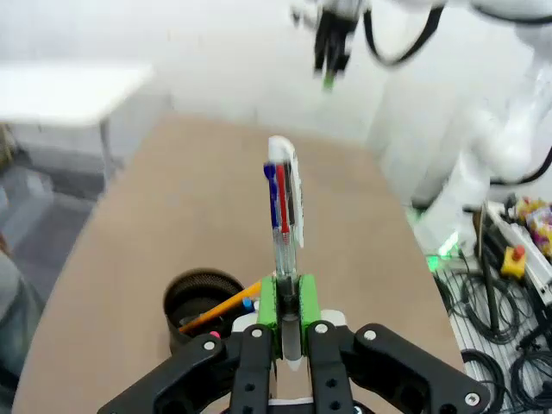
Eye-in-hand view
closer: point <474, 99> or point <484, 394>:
point <484, 394>
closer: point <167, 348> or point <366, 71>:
point <167, 348>
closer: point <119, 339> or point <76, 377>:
point <76, 377>
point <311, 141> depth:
81 centimetres
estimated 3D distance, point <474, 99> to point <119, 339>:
215 centimetres
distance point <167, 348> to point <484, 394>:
34 centimetres
